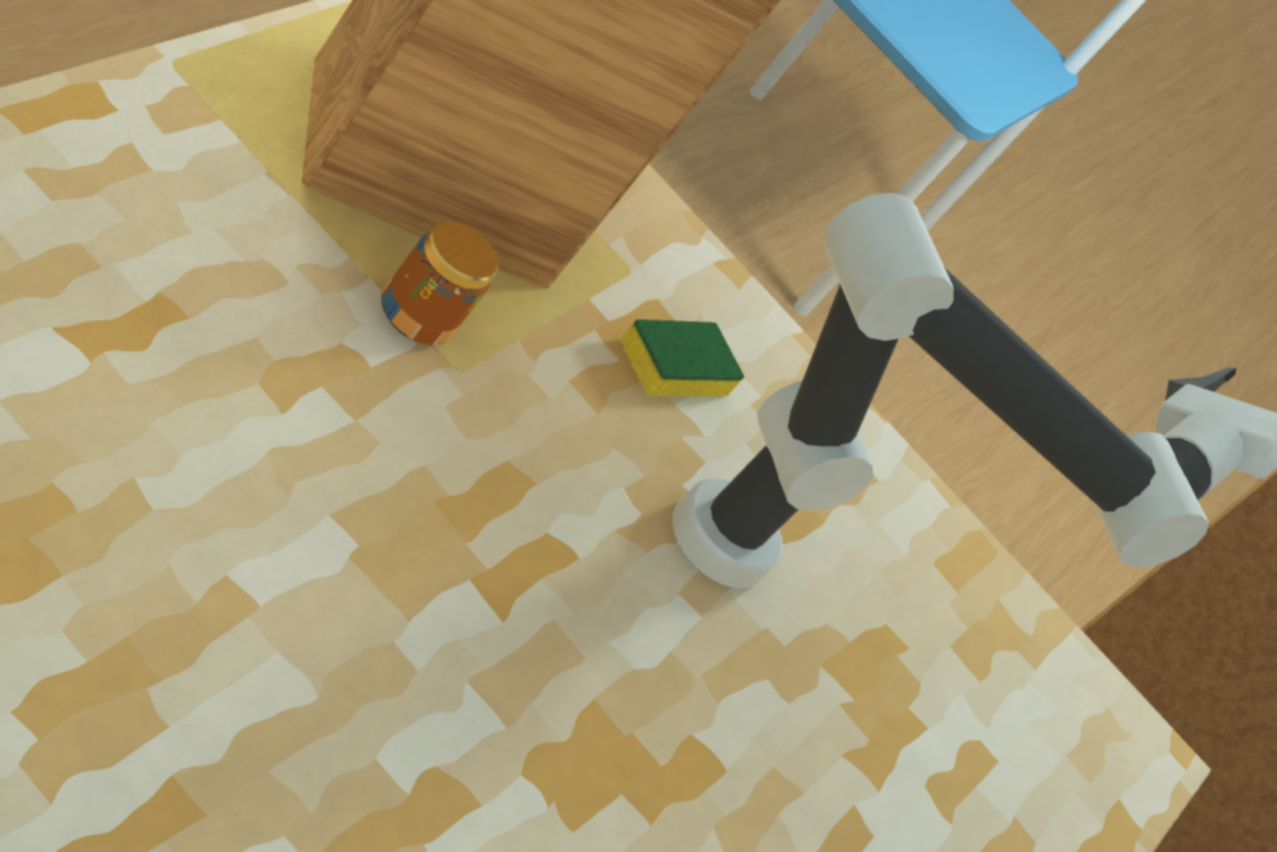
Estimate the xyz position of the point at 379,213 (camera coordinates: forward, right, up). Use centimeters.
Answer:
(209.8, -24.4, 20.1)

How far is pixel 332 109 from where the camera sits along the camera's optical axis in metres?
2.069

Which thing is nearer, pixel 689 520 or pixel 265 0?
pixel 689 520

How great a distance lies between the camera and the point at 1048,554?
3591 millimetres

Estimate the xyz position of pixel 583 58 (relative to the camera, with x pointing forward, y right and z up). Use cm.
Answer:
(197.5, -4.9, 32.6)

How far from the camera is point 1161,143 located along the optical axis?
15.804 feet

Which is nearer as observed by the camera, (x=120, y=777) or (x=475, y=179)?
(x=120, y=777)

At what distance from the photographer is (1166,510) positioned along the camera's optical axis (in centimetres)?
188.5

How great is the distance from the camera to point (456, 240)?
1.987 meters

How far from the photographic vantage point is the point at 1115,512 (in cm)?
191.1

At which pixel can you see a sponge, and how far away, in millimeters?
[681,358], 2176 millimeters

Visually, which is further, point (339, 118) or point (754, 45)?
point (754, 45)

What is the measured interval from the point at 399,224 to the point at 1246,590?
137.7 cm

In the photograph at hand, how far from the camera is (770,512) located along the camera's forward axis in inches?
79.12

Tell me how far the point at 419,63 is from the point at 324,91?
181 mm

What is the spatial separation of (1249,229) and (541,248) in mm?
3015

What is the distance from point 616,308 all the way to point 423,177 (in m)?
0.262

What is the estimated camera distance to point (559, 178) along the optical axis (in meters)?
2.075
